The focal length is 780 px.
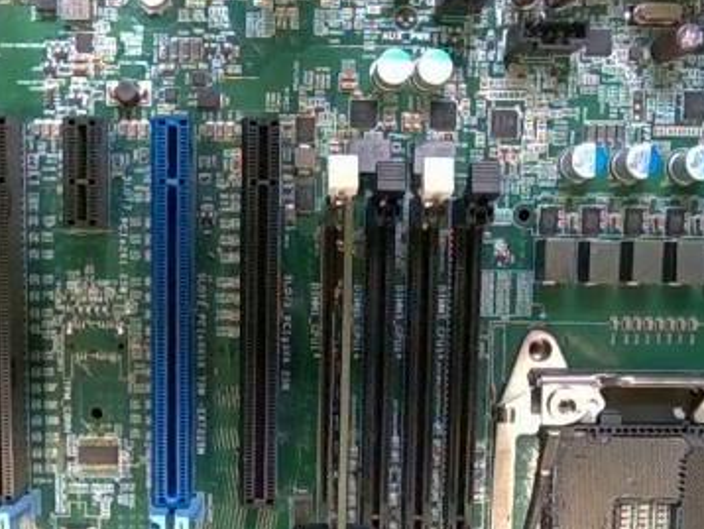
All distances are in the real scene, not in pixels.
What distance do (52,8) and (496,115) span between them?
10.7 cm

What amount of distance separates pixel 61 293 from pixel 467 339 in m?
0.097

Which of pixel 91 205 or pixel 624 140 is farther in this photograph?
pixel 624 140

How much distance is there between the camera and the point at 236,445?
18.4cm

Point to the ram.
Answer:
[345,380]

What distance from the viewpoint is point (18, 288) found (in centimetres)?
17.4

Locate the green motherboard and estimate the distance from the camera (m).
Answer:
(120, 441), 0.181 m

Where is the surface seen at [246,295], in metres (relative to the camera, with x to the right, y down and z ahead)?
(-0.025, 0.007, 0.180)

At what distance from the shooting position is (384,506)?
18.5cm

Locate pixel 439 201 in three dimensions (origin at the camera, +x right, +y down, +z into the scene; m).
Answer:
(0.019, -0.013, 0.172)

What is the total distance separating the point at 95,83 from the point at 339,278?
0.073 m

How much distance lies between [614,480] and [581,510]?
1.1 centimetres

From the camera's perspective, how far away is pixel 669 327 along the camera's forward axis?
0.194 metres

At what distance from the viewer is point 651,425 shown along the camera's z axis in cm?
19.2

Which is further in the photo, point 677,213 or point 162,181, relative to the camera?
point 677,213

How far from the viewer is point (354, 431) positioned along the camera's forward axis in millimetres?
185

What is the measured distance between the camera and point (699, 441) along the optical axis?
0.194m

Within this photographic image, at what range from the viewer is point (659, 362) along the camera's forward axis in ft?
0.637
